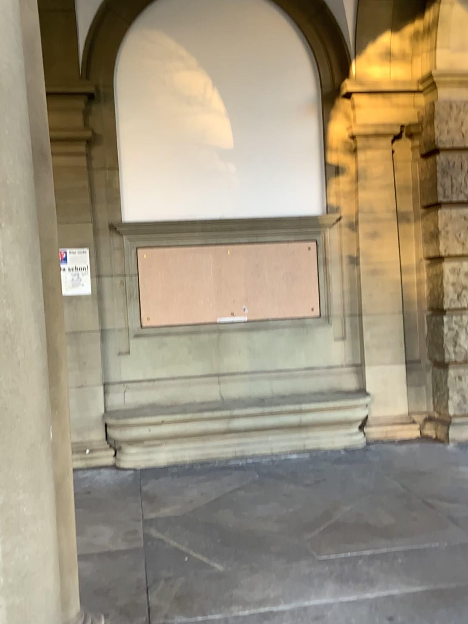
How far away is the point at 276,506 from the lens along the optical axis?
15.3ft

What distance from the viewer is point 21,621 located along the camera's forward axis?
2.06m

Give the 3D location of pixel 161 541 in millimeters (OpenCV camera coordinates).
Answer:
(-442, 1402, 4149)

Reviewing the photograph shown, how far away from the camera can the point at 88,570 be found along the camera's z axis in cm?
378

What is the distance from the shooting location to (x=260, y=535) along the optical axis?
4.17 meters

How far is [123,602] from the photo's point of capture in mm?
3406

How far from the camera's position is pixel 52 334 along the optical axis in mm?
2691

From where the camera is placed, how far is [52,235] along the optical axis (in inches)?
110

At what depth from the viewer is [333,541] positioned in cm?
401

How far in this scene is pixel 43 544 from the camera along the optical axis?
2.12 metres

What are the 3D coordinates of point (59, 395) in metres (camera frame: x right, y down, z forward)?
(-0.71, 0.34, 2.75)

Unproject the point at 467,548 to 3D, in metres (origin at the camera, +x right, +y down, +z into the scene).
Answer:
(1.32, 1.33, 3.84)
